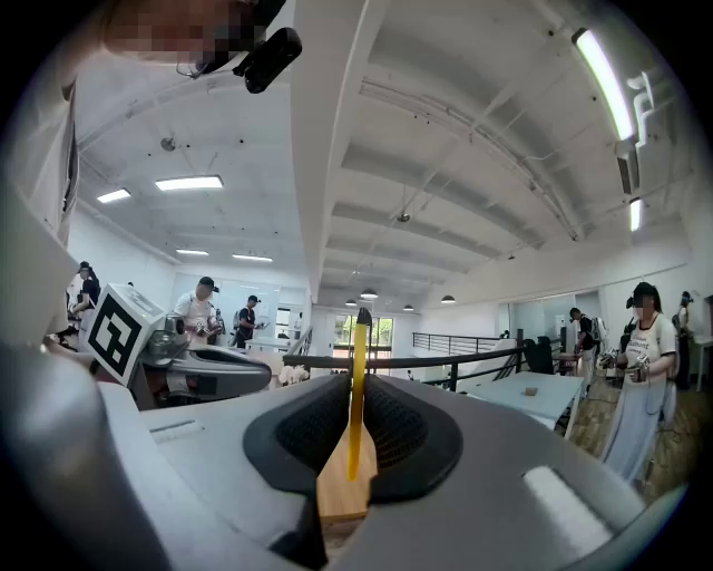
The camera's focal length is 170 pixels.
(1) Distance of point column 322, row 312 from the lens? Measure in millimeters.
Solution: The camera is 6389 millimeters from point column 322, row 312.
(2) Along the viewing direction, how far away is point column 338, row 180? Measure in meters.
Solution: Roughly 2.721 meters from the viewpoint.
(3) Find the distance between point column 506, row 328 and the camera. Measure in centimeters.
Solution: Its depth is about 453.4 centimeters.
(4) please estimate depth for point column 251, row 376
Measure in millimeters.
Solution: Somewhere near 145 millimeters.
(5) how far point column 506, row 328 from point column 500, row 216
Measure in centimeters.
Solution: Straight line: 385.4 centimeters.
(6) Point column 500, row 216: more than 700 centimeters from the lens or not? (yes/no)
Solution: No.
